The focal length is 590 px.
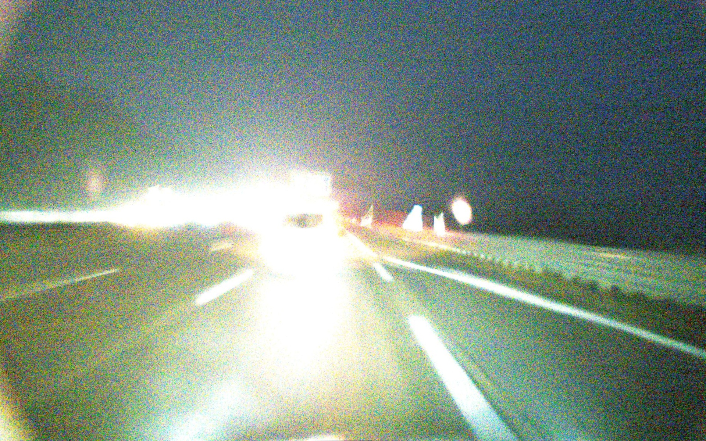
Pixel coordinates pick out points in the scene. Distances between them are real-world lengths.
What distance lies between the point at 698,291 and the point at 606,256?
3.28 metres

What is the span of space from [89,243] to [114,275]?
43.4 ft

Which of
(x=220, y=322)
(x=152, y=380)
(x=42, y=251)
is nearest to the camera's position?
(x=152, y=380)

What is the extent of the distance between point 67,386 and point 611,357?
5805mm

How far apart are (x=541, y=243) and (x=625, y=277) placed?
14.7 ft

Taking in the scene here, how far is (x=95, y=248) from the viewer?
99.3ft

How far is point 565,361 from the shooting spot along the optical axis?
21.9 feet

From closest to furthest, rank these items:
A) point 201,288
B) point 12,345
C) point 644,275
point 12,345 < point 644,275 < point 201,288

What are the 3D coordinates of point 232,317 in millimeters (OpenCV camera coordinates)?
(-1955, 1479, 9170)

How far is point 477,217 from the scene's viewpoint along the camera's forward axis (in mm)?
30911

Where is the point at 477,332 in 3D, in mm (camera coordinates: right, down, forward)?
(1658, 1544, 8332)

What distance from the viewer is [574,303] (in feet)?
36.0

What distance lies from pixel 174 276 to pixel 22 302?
183 inches

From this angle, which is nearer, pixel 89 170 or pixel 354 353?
pixel 354 353

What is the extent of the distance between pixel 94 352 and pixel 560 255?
11726 millimetres

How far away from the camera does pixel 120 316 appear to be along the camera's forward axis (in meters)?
9.02

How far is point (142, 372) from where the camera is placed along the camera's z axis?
5923mm

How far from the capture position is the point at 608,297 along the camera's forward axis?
39.0 feet

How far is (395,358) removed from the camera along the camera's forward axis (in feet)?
21.8

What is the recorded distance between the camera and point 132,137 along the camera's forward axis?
30748mm

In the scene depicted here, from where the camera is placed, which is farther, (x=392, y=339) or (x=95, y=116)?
(x=95, y=116)

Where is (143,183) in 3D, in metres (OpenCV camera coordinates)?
(-11.16, -1.67, 30.88)

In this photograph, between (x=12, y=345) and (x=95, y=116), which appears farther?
(x=95, y=116)
